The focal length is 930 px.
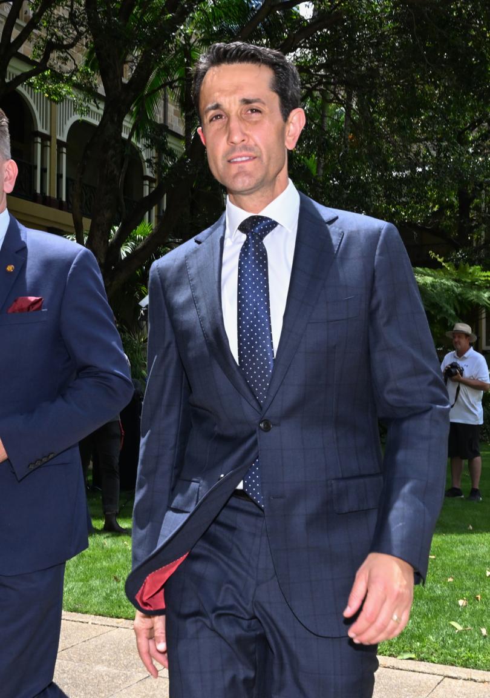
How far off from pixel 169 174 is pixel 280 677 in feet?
42.3

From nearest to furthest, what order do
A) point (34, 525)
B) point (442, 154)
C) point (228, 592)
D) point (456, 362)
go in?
point (228, 592), point (34, 525), point (456, 362), point (442, 154)

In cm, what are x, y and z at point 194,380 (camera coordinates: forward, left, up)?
(261, 14, -9)

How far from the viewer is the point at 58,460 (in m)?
3.03

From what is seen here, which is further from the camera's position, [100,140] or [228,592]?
[100,140]

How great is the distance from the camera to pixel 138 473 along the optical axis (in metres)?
2.74

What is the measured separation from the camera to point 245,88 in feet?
8.75

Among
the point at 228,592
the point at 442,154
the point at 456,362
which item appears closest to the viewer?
the point at 228,592

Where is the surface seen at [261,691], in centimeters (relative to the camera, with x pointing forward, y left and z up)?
(249, -4, -92)

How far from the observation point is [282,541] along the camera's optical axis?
237 centimetres

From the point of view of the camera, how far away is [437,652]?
5.35 metres

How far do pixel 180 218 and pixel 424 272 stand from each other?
8.82 meters

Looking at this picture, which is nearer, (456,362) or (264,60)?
(264,60)

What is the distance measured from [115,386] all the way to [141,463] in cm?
37

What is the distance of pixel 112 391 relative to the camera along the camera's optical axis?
295cm

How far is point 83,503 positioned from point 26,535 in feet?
0.86

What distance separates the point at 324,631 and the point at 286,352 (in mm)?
714

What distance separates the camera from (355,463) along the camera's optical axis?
2439mm

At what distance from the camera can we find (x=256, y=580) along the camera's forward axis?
2404mm

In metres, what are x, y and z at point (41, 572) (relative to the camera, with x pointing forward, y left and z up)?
(2.93, 0.64, -0.70)

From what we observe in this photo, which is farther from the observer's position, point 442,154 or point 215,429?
point 442,154

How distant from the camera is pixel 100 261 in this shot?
45.7ft

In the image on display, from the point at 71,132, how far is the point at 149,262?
12.7 metres
